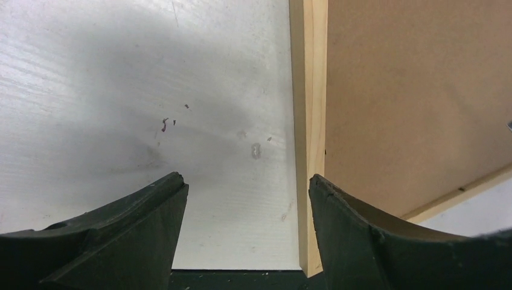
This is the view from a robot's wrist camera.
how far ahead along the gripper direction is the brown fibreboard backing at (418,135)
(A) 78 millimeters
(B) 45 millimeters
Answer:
(A)
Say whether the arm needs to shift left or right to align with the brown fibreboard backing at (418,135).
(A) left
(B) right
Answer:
(B)
